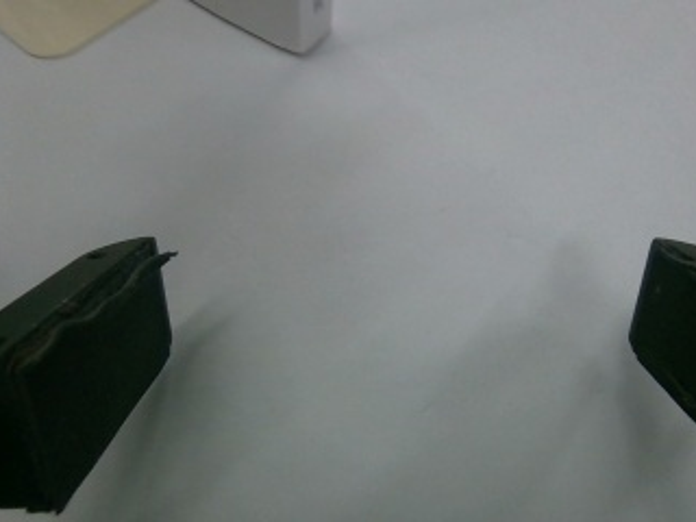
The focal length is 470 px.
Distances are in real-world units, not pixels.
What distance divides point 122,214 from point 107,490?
0.206ft

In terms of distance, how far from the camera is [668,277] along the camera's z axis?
2.99 inches

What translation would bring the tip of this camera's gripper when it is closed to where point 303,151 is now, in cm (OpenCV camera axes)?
(-2.7, -3.7, 1.4)

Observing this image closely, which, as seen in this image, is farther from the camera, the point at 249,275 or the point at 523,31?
the point at 523,31

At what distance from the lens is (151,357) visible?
8.4 centimetres

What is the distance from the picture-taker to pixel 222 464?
0.10m

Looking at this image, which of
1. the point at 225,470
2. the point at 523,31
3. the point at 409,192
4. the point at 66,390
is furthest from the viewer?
the point at 523,31

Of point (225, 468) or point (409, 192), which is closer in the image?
point (225, 468)

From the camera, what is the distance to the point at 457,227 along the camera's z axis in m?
0.12

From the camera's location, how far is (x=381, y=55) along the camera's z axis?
5.60 inches

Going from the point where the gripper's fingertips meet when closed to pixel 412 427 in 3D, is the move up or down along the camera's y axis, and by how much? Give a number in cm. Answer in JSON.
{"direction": "down", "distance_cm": 2.7}

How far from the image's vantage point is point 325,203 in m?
0.12

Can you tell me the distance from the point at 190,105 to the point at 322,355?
81mm

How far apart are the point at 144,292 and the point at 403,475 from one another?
6.0 cm

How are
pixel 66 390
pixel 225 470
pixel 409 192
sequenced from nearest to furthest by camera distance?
1. pixel 66 390
2. pixel 225 470
3. pixel 409 192

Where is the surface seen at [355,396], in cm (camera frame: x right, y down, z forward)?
(0.2, 2.9, 10.0)

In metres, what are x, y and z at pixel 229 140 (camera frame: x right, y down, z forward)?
(-0.032, -0.033, 0.129)

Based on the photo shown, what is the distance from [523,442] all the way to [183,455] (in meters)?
0.07

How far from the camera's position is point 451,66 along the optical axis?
140 millimetres

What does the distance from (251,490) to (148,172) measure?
0.269ft

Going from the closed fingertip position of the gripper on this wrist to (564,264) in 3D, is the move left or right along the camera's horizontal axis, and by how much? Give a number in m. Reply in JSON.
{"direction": "right", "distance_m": 0.038}

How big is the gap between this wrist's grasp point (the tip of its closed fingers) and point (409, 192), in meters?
0.03

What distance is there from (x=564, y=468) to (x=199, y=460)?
7.4cm

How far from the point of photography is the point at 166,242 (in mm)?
116

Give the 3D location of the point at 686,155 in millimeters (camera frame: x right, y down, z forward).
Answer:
(94, -29, 125)

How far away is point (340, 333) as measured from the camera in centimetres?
10.6

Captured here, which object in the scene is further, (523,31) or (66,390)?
(523,31)
